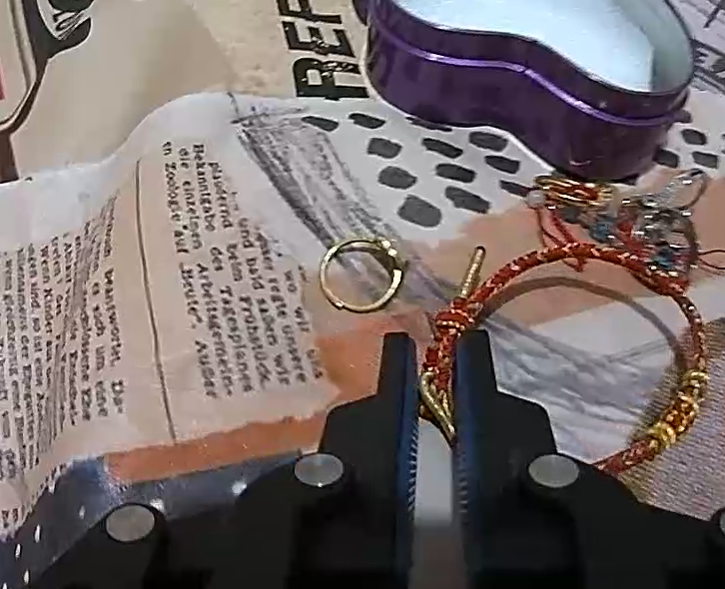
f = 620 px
Out of the spot at pixel (723, 224) and the spot at pixel (536, 389), which one is the farther away?
(A) the spot at pixel (723, 224) (B) the spot at pixel (536, 389)
A

The spot at pixel (713, 499) is further than the spot at pixel (168, 522) by how much?
(A) 0.015 metres (B) 0.028 metres
B

Estimate the distance between the camera and the spot at pixel (230, 370).
(A) 0.059 metres (B) 0.128 metres
B

From the camera, how far is the spot at pixel (152, 288)?
(A) 0.077 metres (B) 0.136 metres (C) 0.238 metres
B

the spot at pixel (25, 132) further than 0.1 metres from cam
(A) No (B) Yes
B

